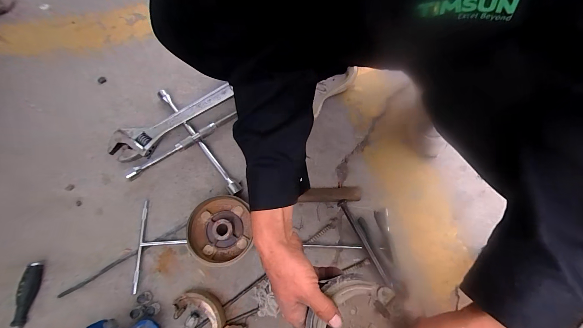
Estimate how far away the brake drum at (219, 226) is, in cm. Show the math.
Edges: (219, 195), (219, 266)
Real span parallel to the image plane ≈ 15.2 cm
Span in the image = 266 - 195 = 71 px
Focal length ≈ 260 px
Depth = focal length * real span / span in the image = 260 * 15.2 / 71 = 55.7 cm
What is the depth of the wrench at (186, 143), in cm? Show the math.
Edges: (111, 137), (242, 189)
Real span parallel to the image plane ≈ 33.5 cm
Span in the image = sqrt((242 - 111)^2 + (189 - 137)^2) = 141 px
Depth = focal length * real span / span in the image = 260 * 33.5 / 141 = 61.8 cm
